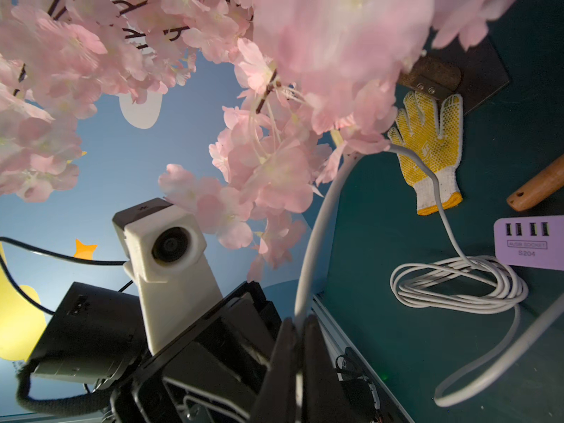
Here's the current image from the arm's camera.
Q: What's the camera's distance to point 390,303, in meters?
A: 0.447 meters
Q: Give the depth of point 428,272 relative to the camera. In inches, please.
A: 14.6 inches
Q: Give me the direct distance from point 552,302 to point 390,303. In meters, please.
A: 0.236 meters
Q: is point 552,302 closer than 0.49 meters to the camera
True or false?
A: True
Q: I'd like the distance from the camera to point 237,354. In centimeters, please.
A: 14.0 centimeters
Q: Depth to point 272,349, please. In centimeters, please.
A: 13.5 centimeters
